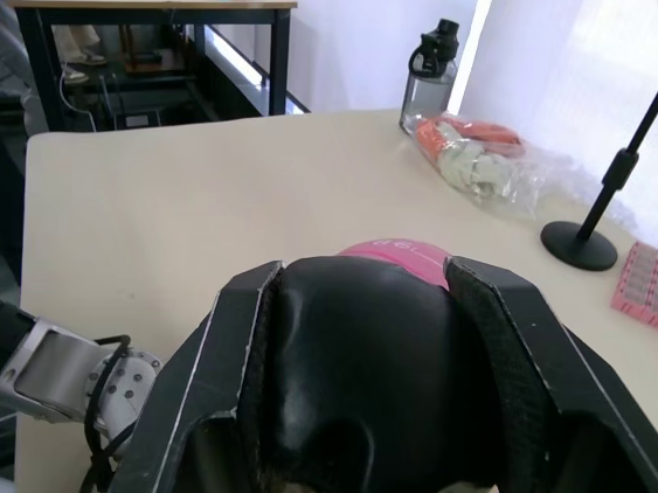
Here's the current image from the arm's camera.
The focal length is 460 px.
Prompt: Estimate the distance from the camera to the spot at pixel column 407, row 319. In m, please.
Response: 0.076 meters.

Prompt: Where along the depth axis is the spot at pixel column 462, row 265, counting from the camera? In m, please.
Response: 0.089 meters.

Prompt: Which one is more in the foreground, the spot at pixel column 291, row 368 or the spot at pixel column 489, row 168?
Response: The spot at pixel column 291, row 368.

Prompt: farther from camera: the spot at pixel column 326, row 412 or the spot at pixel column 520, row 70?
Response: The spot at pixel column 520, row 70.

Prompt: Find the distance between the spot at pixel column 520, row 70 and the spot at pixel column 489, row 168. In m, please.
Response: 0.320 meters.

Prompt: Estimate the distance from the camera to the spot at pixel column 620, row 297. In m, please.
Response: 0.577 meters.

